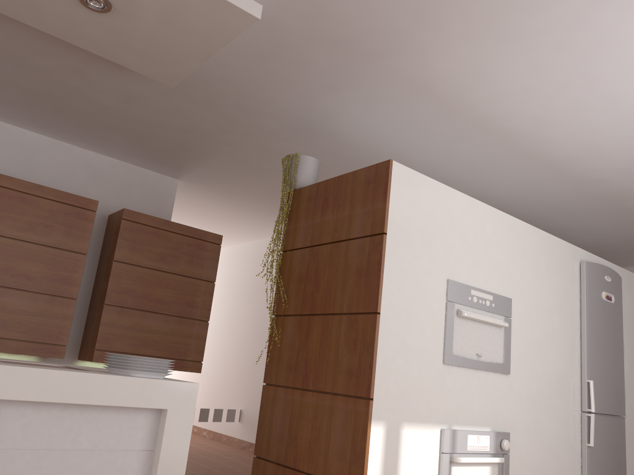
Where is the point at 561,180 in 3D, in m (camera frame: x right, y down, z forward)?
(1.84, -0.43, 4.13)

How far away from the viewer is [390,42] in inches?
106

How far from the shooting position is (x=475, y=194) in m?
4.60

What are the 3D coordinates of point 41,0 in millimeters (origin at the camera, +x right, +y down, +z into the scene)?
(-1236, -1061, 2461)

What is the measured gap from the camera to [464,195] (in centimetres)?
320

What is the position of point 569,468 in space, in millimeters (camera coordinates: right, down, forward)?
(1632, 1495, 3551)

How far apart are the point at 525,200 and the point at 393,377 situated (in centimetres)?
259

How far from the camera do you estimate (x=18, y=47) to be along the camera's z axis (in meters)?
3.14

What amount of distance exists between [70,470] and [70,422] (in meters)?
0.15

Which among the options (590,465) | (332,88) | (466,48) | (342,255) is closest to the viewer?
(466,48)

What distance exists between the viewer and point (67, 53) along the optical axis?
314cm

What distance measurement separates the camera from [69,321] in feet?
13.1

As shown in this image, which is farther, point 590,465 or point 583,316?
point 583,316

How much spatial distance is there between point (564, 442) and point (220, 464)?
3.04m

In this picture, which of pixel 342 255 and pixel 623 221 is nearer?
pixel 342 255

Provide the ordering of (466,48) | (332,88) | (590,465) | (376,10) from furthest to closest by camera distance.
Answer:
(590,465), (332,88), (466,48), (376,10)

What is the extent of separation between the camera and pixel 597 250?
5796 mm

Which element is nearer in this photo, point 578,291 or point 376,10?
point 376,10

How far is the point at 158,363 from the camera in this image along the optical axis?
2.04 metres

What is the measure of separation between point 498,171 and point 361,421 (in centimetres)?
234

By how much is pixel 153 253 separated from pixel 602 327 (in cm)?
345

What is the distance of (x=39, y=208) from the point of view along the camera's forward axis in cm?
397

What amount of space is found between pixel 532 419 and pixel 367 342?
1.43 meters
